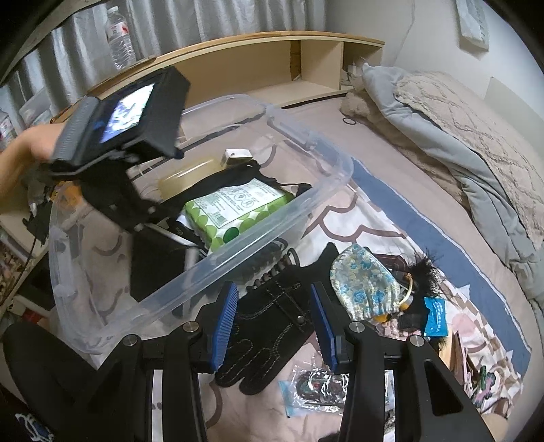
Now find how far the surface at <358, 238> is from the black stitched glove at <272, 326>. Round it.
18 centimetres
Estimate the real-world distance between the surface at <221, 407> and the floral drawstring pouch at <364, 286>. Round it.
24 centimetres
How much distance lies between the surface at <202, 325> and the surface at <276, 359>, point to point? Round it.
19 centimetres
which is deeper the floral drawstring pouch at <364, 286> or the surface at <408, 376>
the floral drawstring pouch at <364, 286>
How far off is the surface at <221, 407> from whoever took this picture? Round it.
20 centimetres
